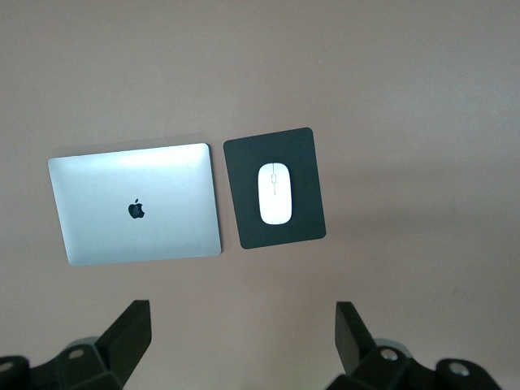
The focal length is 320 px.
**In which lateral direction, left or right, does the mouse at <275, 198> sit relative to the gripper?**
Right, judging by the image.

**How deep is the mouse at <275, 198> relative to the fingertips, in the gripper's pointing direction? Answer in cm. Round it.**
Looks like 41 centimeters.

